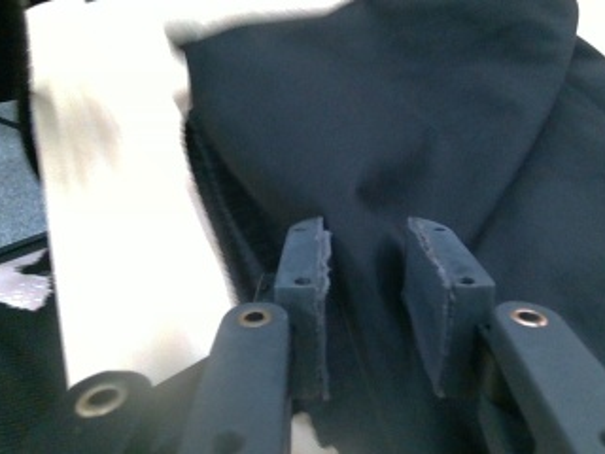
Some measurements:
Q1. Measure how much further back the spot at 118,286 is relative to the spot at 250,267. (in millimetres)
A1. 48 millimeters

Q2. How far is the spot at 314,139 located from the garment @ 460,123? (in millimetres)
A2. 74 millimeters

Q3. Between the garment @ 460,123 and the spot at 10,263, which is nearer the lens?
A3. The garment @ 460,123

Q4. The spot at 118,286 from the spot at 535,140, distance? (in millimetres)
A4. 223 millimeters

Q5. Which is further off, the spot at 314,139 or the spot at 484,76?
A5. The spot at 484,76

